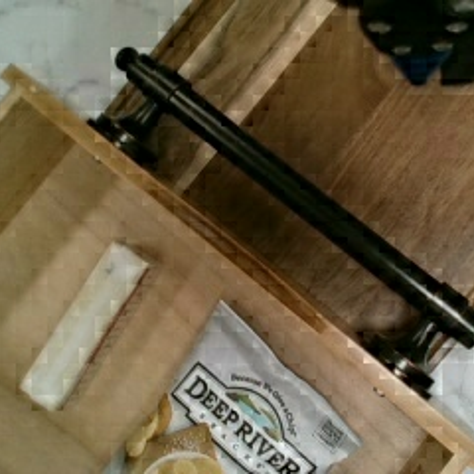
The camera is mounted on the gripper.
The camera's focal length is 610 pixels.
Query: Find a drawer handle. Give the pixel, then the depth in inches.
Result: (305, 202), 15 inches
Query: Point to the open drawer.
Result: (8, 186)
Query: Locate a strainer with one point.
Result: Not in frame.
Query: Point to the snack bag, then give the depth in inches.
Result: (259, 409), 15 inches
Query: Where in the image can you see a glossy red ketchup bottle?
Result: Not visible.
